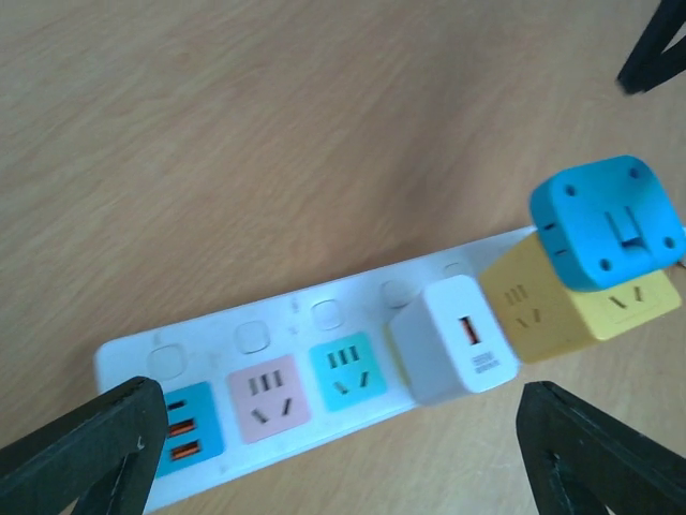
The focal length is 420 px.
The distance from the fingertips to the plug at 456,353 is 9.4 cm.
The left-right offset of the yellow block with respect to the end effector is 10.1 cm to the right.
To be level with the pink outlet, the gripper must still advance 8.1 cm.
The depth of the yellow block is 20.5 cm.
To bring the tool in line with the pink outlet, nudge it left.
